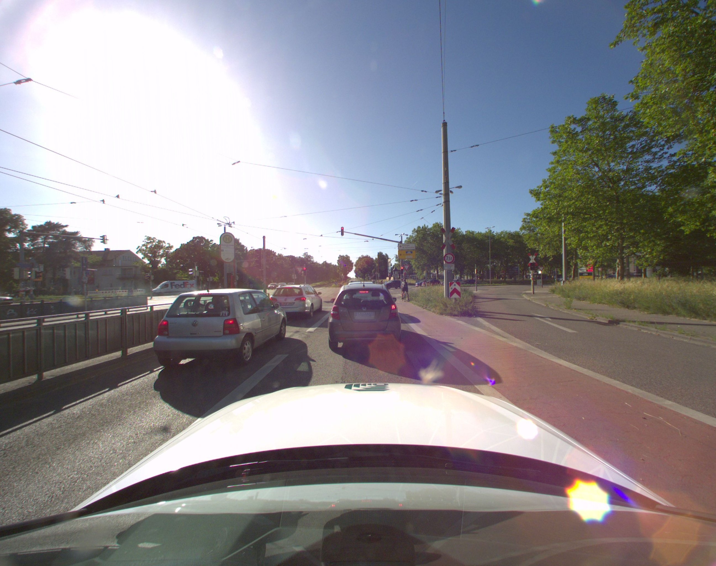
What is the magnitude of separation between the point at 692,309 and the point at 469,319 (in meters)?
7.15

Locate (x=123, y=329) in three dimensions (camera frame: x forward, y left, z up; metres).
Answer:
(5.63, 5.03, -1.00)

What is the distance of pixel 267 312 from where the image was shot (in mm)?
6328

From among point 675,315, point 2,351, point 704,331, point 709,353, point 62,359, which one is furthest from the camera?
point 675,315

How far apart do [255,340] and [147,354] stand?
2404 millimetres

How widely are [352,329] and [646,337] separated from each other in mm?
7999

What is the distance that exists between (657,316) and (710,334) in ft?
13.0

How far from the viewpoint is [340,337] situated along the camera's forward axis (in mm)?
5639

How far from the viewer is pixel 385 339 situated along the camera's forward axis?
5886 mm

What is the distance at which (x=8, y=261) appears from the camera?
57063 mm

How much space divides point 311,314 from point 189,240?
68.7 m

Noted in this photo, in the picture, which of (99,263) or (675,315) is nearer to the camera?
(675,315)

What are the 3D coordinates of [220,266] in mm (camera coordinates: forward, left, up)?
(64450, 34292, 3639)

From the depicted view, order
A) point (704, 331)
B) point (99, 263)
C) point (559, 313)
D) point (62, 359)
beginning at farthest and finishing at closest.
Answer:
point (99, 263)
point (559, 313)
point (704, 331)
point (62, 359)

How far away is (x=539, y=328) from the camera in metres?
8.62

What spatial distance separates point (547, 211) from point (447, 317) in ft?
55.0

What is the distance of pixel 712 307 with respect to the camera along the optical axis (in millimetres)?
8495

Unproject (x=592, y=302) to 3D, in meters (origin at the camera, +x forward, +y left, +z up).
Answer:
(15.06, -12.89, -1.16)

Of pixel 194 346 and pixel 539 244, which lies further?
pixel 539 244

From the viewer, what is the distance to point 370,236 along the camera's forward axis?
28483 millimetres

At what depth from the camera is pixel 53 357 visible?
4322 mm

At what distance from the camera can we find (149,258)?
62177mm

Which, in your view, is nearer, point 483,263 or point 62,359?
point 62,359
